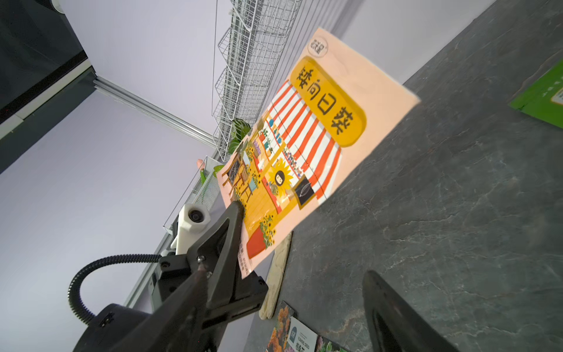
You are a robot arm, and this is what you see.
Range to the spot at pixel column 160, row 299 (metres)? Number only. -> 0.159
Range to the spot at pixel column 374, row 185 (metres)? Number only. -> 0.365
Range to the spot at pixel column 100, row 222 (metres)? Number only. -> 0.667
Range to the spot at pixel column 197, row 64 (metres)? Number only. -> 0.597
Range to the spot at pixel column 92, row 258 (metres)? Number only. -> 0.628
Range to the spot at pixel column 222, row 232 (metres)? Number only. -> 0.183
